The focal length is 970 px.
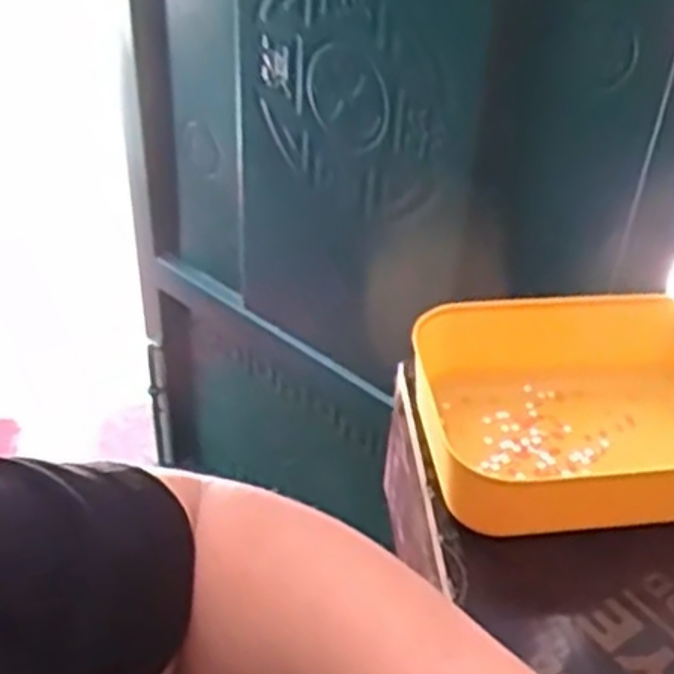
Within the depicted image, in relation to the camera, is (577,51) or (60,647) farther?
(577,51)

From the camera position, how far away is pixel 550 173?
0.878m

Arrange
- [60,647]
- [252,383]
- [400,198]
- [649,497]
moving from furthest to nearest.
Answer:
1. [252,383]
2. [400,198]
3. [649,497]
4. [60,647]

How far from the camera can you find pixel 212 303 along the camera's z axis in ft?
4.421

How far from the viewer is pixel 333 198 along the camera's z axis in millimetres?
1080

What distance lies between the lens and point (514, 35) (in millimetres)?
877

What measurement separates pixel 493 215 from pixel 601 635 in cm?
55.2

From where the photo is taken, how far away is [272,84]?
3.591 feet

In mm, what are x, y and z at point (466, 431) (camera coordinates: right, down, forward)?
(77, 56, 572)

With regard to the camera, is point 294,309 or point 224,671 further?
point 294,309

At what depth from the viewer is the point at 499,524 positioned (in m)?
0.497

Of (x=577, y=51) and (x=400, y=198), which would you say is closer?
(x=577, y=51)

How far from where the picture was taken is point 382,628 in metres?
0.288

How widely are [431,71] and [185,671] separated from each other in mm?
731

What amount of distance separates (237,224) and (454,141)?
15.76 inches

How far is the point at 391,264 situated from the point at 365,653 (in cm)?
79.1

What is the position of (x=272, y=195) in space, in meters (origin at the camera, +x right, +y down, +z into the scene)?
(-0.076, -0.166, 1.179)

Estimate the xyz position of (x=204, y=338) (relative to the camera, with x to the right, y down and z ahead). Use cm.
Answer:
(-18.9, 0.3, 140.7)

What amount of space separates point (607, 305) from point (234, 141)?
0.707 meters

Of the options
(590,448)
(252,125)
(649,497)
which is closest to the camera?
(649,497)

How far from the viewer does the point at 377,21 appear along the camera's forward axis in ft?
3.066

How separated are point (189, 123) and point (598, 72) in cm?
59.4

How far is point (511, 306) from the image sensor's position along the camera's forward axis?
0.577 meters
